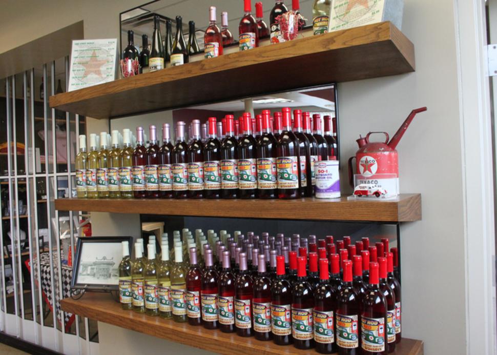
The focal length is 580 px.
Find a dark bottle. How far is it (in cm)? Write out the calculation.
Position in the image: (303, 310)
Endpoints: (302, 256), (303, 349)
Apparent size = sqrt((303 - 302)^2 + (349 - 256)^2) = 93 px
True size ≈ 31.5 cm
Depth = focal length * true size / apparent size = 580 * 31.5 / 93 = 196.5 cm
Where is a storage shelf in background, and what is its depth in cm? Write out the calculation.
Position in the image: (257, 209)
Endpoints: (55, 204), (419, 209)
Apparent size = sqrt((419 - 55)^2 + (209 - 204)^2) = 364 px
True size ≈ 125.1 cm
Depth = focal length * true size / apparent size = 580 * 125.1 / 364 = 199.3 cm
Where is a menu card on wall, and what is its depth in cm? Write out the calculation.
Position in the image: (92, 62)
Endpoints: (67, 90), (115, 38)
Apparent size = sqrt((115 - 67)^2 + (90 - 38)^2) = 71 px
True size ≈ 33.2 cm
Depth = focal length * true size / apparent size = 580 * 33.2 / 71 = 271.2 cm
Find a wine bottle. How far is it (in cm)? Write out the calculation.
Position in the image: (81, 168)
Endpoints: (80, 198), (82, 134)
Apparent size = sqrt((82 - 80)^2 + (198 - 134)^2) = 64 px
True size ≈ 29.8 cm
Depth = focal length * true size / apparent size = 580 * 29.8 / 64 = 270.1 cm
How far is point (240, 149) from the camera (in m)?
2.16
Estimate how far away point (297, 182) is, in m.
2.02
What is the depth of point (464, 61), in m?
2.00
